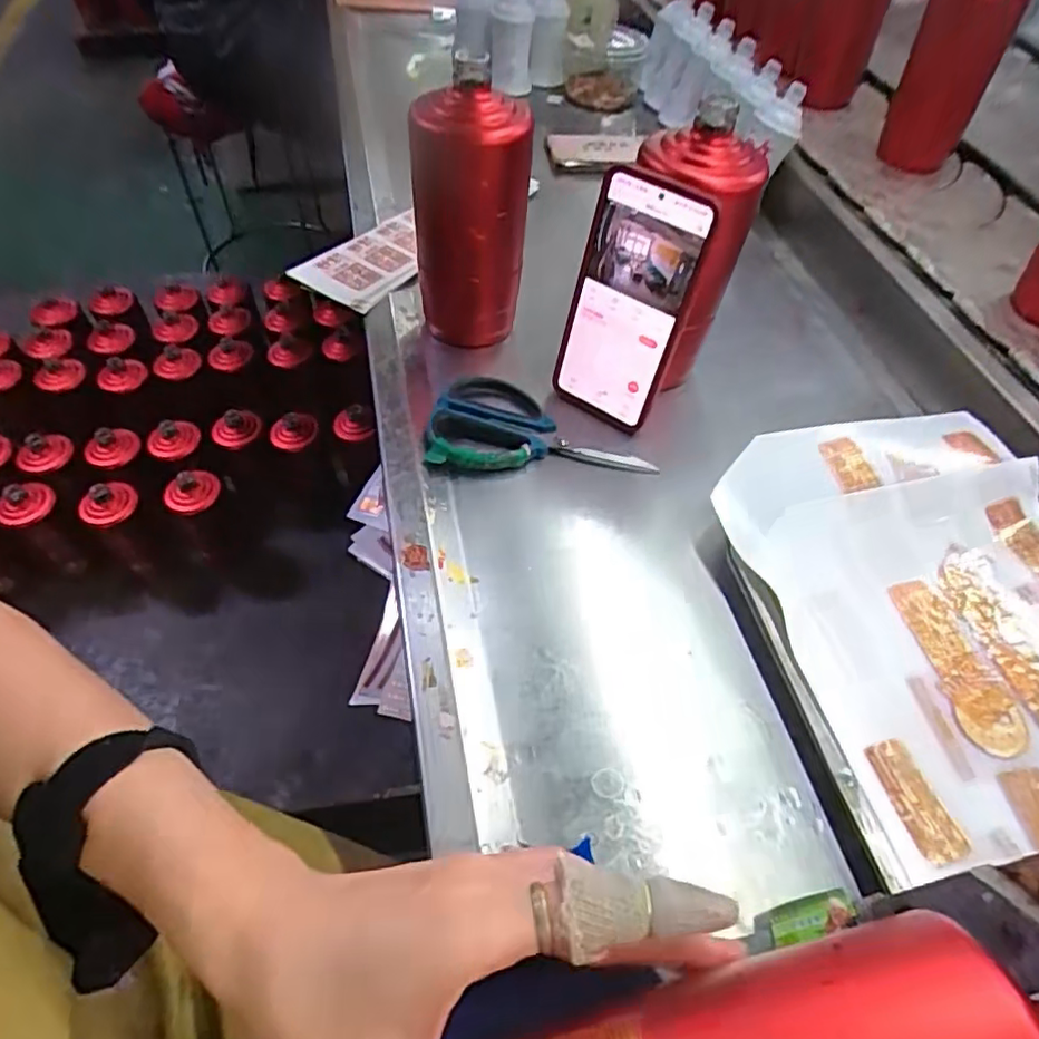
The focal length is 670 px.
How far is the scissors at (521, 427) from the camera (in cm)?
49.8
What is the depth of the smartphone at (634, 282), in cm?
46.8
